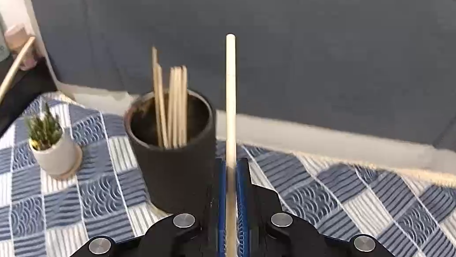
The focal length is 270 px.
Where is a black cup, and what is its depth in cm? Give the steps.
Location: (178, 176)
Opposite edges: (135, 155), (215, 153)
Size in pixels = sqrt((215 - 135)**2 + (155 - 153)**2) = 80 px
True size ~ 9.3 cm
Depth = focal length * true size / size in pixels = 270 * 9.3 / 80 = 31.4 cm
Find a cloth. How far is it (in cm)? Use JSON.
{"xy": [21, 219], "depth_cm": 32.9}
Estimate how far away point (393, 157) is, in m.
0.493
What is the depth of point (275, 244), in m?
0.073
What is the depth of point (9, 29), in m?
0.501
